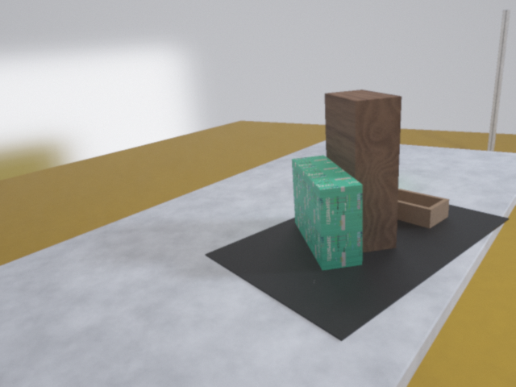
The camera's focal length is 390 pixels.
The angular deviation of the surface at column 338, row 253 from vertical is 0 degrees.
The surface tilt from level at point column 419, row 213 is 90 degrees.
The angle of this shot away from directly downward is 71 degrees.
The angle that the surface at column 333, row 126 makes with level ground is 90 degrees.
